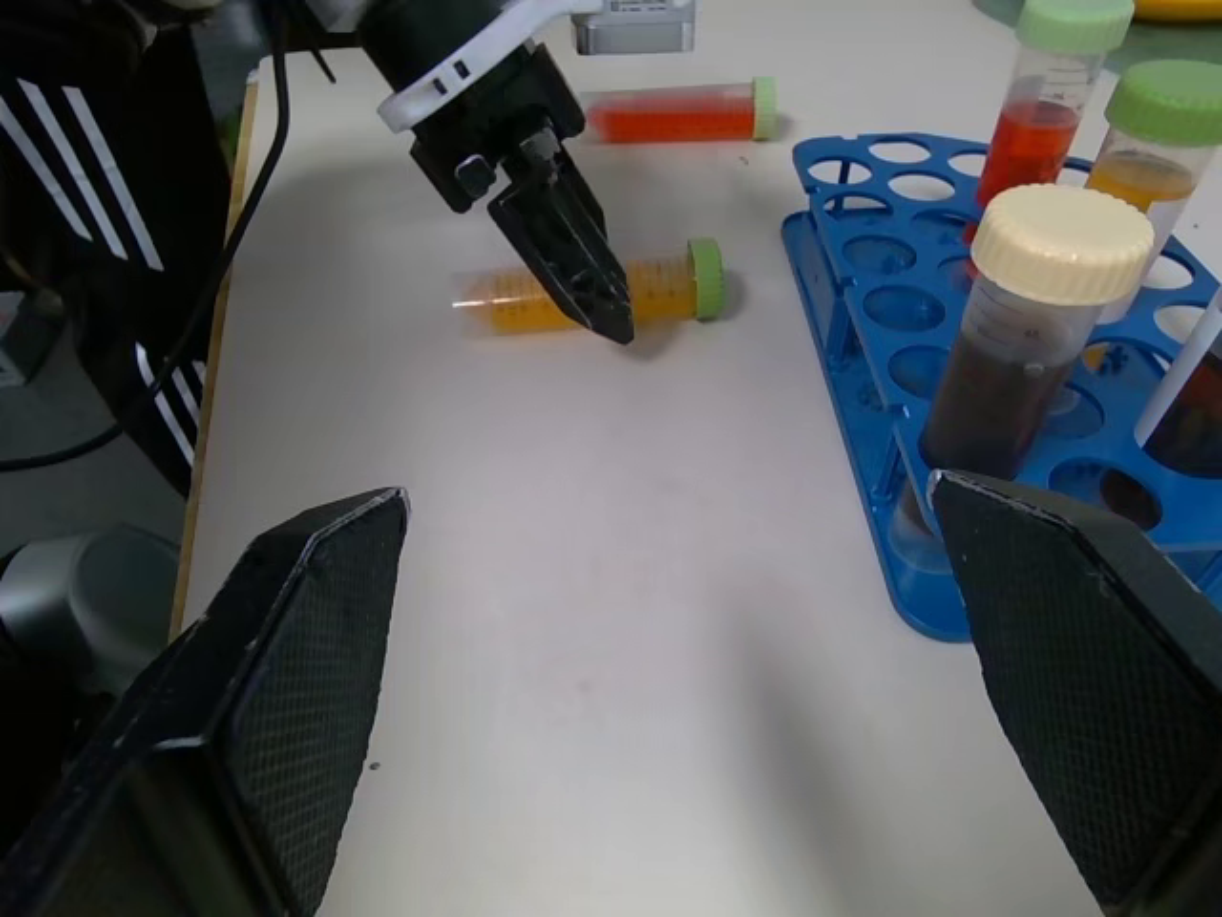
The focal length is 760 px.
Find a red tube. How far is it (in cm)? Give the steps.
Position in the image: (671, 117)
Opposite edges: (683, 88), (685, 141)
Size in pixels = √((685 − 683)² + (141 − 88)²) = 53 px
Actual size ≈ 3.0 cm
Depth = focal length × actual size ÷ size in pixels = 760 × 3.0 ÷ 53 = 43.0 cm
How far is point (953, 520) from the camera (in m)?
0.095
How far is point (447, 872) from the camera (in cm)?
18.8
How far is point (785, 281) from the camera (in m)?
0.353
